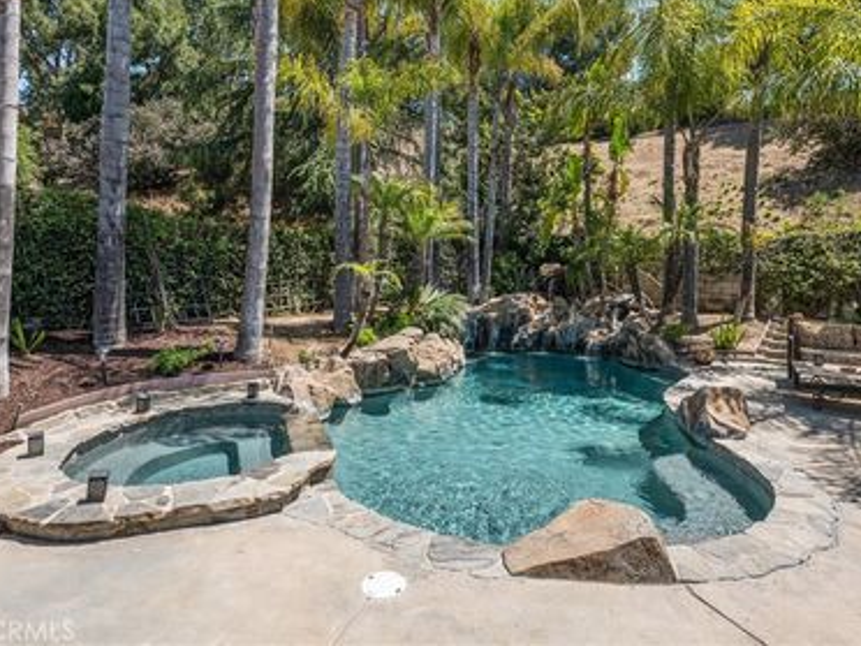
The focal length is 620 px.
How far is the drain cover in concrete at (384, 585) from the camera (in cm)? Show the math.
Edges: (361, 587), (407, 582)
Physical size ≈ 32.1 cm
Size in the image = √((407 − 361)² + (587 − 582)²) = 46 px
Distance = focal length × physical size / size in the image = 620 × 32.1 / 46 = 432.7 cm
